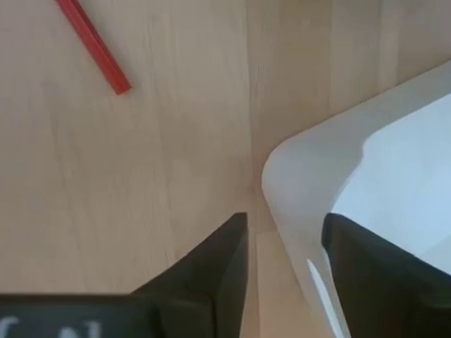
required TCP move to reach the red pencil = Left 7.3 centimeters, up 5.7 centimeters, forward 4.9 centimeters
